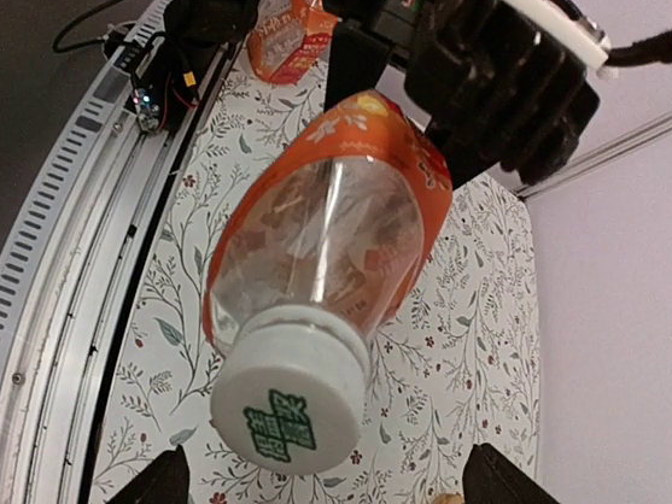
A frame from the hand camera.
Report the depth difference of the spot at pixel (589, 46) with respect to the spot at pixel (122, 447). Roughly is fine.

-0.24 meters

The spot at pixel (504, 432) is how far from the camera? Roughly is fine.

0.60 meters

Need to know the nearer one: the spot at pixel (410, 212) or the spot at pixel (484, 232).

the spot at pixel (410, 212)

